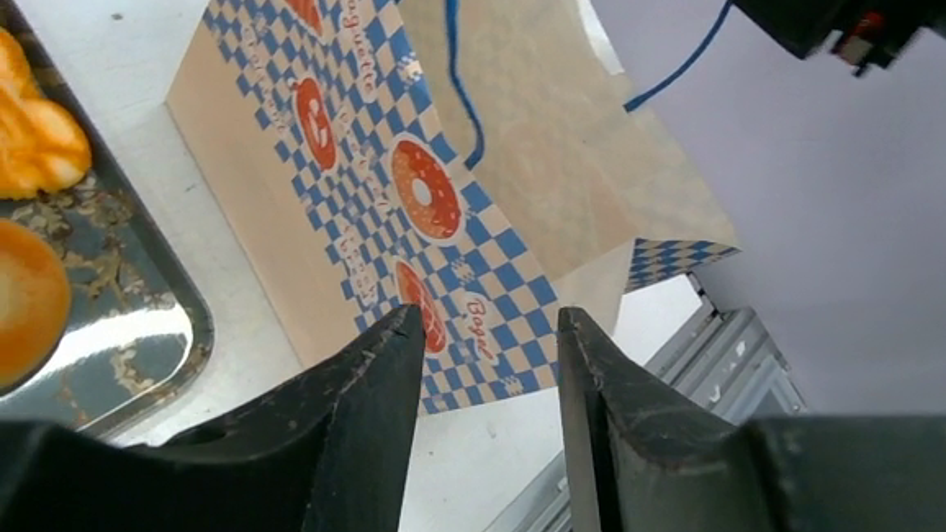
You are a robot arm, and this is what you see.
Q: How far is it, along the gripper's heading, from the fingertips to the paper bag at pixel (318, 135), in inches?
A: 7.2
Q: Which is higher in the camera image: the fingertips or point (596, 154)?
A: point (596, 154)
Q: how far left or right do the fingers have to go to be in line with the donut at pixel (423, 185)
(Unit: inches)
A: left by 1.4
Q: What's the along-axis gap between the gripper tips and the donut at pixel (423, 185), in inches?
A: 4.7
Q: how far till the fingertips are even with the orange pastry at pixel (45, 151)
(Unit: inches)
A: 8.4
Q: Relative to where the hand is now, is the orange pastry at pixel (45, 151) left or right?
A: left
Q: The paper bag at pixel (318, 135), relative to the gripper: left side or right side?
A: left
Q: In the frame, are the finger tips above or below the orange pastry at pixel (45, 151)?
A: below
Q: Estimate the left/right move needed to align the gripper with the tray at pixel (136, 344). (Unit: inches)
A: left by 9.4
